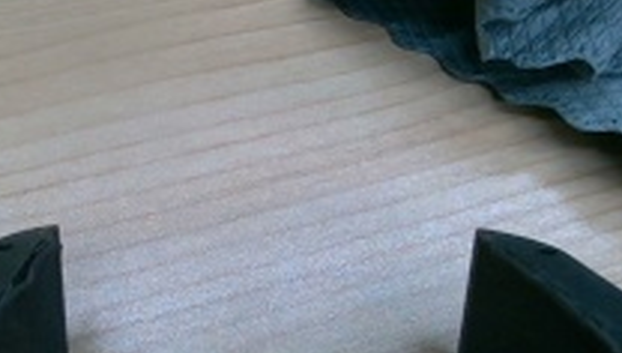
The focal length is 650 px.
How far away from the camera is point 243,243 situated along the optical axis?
0.11m

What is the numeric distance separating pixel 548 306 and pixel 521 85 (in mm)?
73

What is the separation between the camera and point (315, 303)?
10.9 centimetres

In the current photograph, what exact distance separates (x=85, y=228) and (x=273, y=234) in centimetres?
3.4

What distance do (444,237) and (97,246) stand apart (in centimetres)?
6.2

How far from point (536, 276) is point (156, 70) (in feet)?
0.28

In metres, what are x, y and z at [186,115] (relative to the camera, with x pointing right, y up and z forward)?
(-0.025, 0.012, 0.129)

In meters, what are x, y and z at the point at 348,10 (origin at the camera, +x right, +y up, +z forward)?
(0.008, 0.037, 0.152)

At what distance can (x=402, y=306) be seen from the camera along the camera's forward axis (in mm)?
111

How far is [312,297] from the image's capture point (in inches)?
4.32

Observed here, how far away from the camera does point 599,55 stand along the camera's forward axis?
0.421 ft

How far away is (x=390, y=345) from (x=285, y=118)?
5.0 centimetres

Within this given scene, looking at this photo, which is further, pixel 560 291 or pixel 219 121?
pixel 219 121

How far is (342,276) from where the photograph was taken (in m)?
0.11

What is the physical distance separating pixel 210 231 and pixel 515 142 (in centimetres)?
6.3

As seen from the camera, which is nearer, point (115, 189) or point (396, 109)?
point (115, 189)

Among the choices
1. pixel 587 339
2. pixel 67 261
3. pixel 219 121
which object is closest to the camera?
pixel 587 339

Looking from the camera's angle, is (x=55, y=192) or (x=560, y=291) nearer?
(x=560, y=291)

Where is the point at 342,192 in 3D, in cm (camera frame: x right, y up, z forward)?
(0.5, -0.3, 12.3)

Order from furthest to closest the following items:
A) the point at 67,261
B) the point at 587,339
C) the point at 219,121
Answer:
the point at 219,121 → the point at 67,261 → the point at 587,339

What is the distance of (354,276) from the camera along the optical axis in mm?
113

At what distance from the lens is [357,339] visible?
0.350ft

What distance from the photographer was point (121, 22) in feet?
0.46
